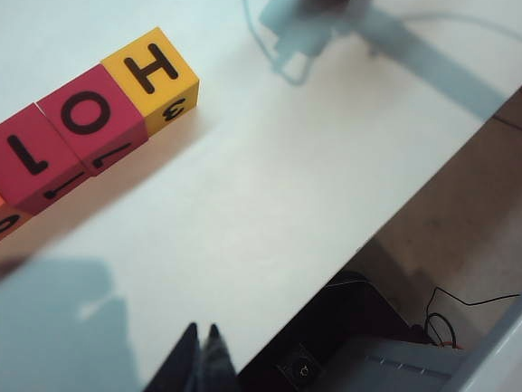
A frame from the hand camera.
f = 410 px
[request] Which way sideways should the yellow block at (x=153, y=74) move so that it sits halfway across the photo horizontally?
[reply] Right.
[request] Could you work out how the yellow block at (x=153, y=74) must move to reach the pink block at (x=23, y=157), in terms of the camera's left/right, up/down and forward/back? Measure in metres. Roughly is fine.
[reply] Left: 0.07 meters; down: 0.06 meters; back: 0.02 meters.
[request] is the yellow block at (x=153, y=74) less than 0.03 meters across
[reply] No.
